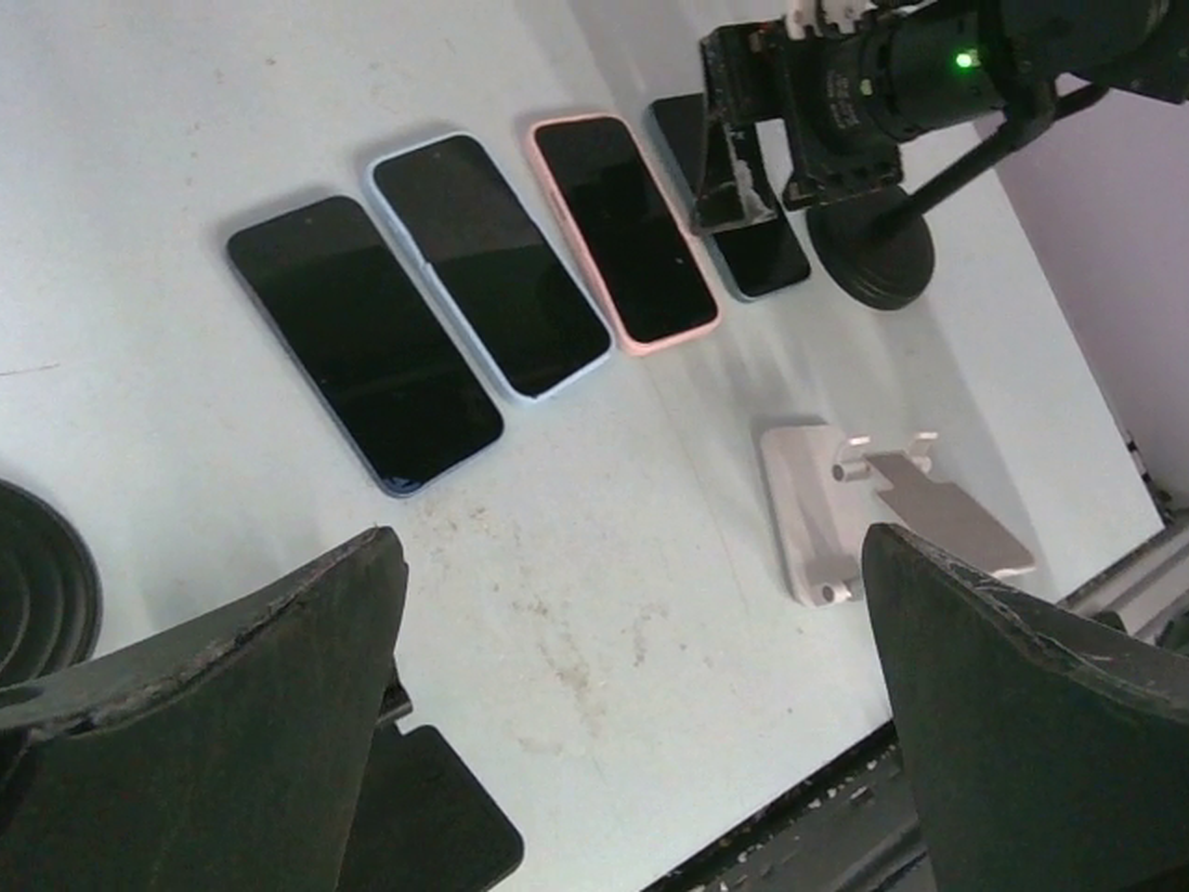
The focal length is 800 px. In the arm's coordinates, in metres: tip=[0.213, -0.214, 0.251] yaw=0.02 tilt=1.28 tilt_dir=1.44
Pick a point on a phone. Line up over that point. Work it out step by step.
Phone: at (368, 342)
Spot straight below the gripper: (378, 659)
Error right in the image ≈ -0.023 m
Error up in the image ≈ 0.145 m
Image right, in the arm's axes = (cos(yaw), sin(yaw)) = (cos(0.02), sin(0.02)) = (1.000, 0.020)
Image up, in the arm's axes = (-sin(yaw), cos(yaw)) = (-0.020, 1.000)
Move = error right · image right + error up · image up = -0.023 · (1.000, 0.020) + 0.145 · (-0.020, 1.000) = (-0.026, 0.145) m
Target = tip + move = (0.213, -0.214) + (-0.026, 0.145) = (0.187, -0.069) m
Distance to move = √((-0.026)² + 0.145²) = 0.147 m
Lined up before moving (within 0.02 m)? 0.147 ≥ 0.02, so no
